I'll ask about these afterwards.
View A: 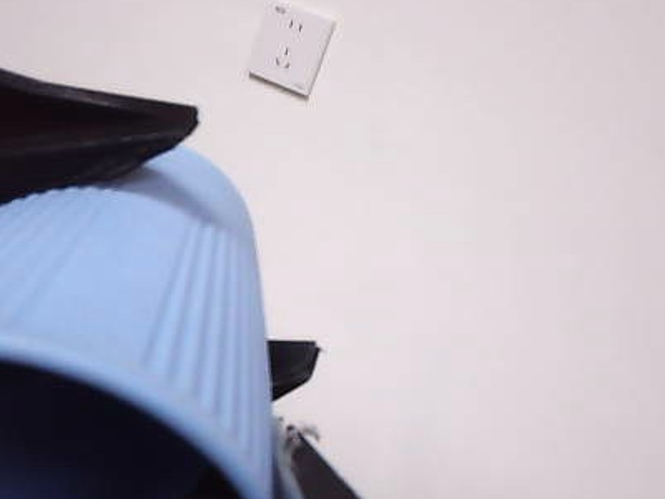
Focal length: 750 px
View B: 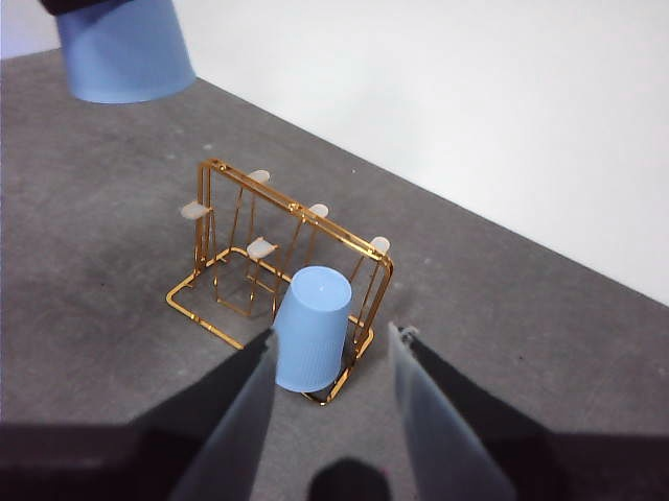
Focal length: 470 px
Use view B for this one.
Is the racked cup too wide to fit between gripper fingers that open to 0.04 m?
Yep.
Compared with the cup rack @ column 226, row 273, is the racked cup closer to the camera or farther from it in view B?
Closer.
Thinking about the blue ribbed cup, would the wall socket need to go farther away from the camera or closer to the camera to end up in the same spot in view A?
Closer.
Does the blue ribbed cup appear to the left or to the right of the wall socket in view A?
Left.
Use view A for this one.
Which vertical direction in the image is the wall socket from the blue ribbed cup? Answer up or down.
Up.
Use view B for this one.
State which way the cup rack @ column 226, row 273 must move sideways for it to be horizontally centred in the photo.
Right.
